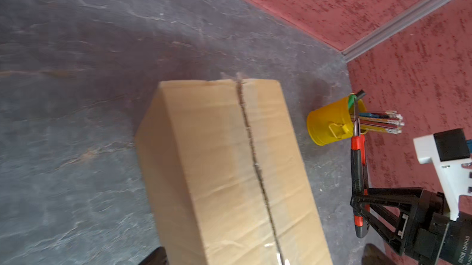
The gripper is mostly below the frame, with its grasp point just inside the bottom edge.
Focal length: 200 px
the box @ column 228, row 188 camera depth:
16.9 cm
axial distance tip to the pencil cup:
37.3 cm
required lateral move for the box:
Left
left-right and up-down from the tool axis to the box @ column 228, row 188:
Left 2.9 cm, down 2.1 cm
